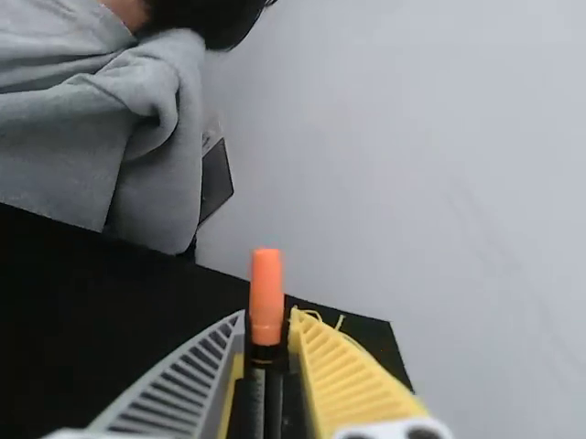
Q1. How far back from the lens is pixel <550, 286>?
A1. Looking through the camera, pixel <550, 286> is about 0.532 metres away.

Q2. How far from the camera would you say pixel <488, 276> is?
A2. Pixel <488, 276> appears at a camera distance of 0.587 metres.

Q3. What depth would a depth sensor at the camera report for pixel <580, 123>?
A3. The estimated depth of pixel <580, 123> from the camera is 0.556 metres.

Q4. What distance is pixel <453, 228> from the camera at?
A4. The distance between the lens and pixel <453, 228> is 0.640 metres.

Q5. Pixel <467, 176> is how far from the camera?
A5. The camera depth at pixel <467, 176> is 0.649 metres.

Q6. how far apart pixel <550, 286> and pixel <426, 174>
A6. The direct distance between pixel <550, 286> and pixel <426, 174> works out to 0.252 metres.

